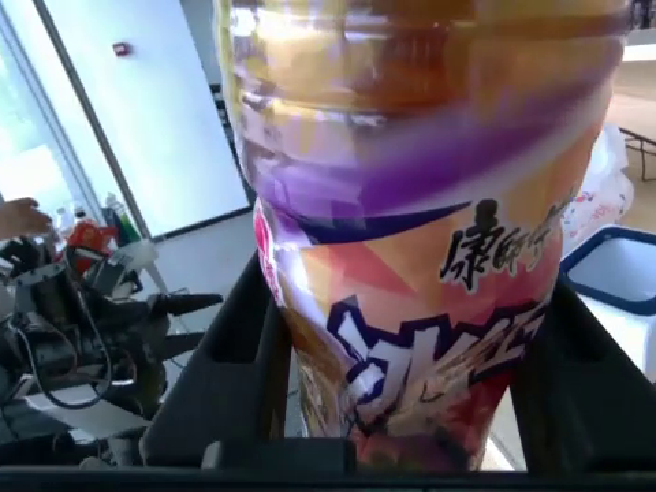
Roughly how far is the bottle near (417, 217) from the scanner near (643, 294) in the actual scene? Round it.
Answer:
13 in
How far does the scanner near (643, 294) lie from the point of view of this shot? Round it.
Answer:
12 in
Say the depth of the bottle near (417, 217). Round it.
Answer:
3 in
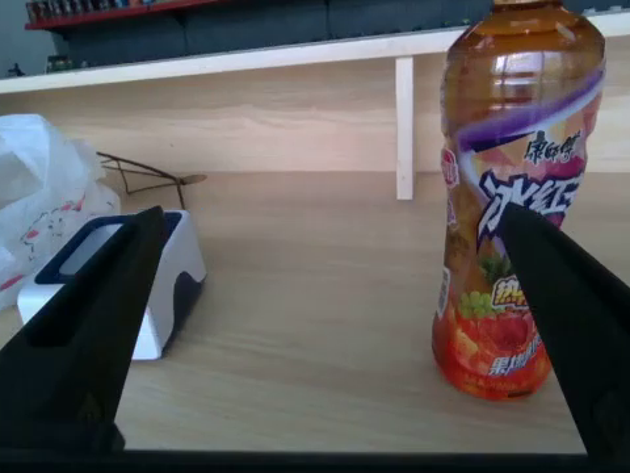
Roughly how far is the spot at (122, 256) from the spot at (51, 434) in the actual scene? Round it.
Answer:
2 in
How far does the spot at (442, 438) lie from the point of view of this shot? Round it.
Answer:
9 in
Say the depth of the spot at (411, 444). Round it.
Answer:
9 in
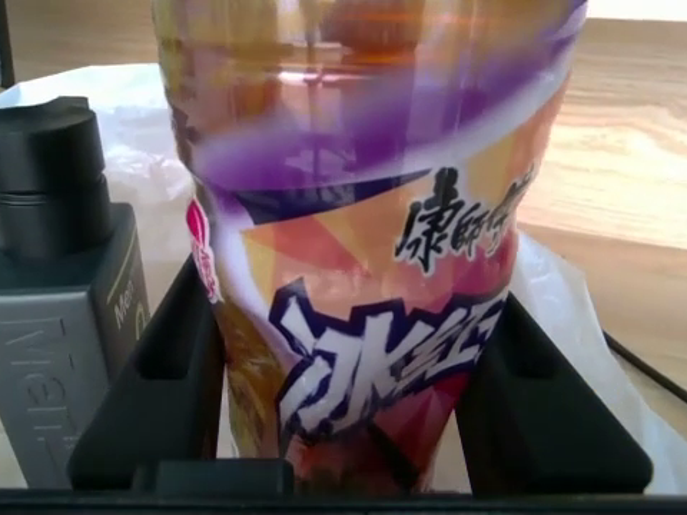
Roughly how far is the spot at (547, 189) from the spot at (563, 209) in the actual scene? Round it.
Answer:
1 in
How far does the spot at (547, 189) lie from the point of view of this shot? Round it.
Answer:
16 in
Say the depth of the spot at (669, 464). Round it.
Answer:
9 in
